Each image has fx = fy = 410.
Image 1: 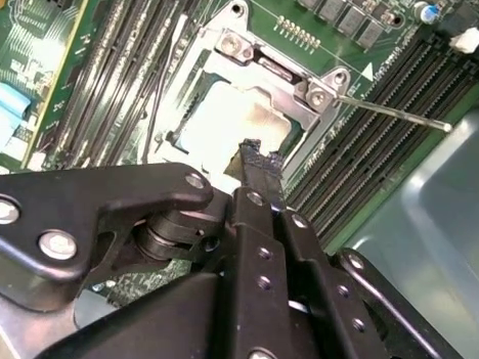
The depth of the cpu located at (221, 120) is 193 mm.
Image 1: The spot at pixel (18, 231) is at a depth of 67 mm.
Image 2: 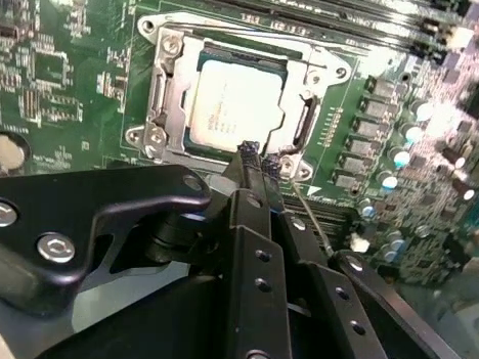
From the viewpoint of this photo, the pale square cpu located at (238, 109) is 200 mm away.
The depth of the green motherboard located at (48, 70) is 197 mm.
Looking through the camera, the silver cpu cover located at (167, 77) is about 195 mm away.
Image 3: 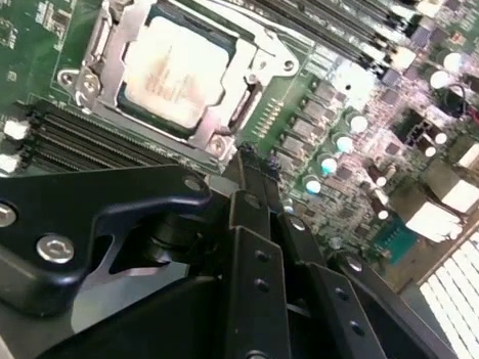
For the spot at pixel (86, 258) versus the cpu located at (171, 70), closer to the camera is the spot at pixel (86, 258).
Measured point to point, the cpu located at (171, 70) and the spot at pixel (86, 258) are 136 mm apart.
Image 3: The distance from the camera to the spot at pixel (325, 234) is 248 mm.
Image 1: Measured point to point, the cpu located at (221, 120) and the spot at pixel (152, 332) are 137 mm apart.
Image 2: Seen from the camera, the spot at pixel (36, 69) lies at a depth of 197 mm.
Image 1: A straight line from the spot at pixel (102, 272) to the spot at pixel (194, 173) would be 39 mm long.
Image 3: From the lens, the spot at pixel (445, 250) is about 215 mm away.
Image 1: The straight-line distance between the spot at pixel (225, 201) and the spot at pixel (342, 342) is 59 mm.
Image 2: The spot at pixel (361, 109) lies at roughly 206 mm from the camera.
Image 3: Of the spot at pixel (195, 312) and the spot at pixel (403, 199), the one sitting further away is the spot at pixel (403, 199).
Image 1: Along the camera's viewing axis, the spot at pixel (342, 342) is 77 mm out.
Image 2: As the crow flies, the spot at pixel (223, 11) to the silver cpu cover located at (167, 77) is 39 mm.
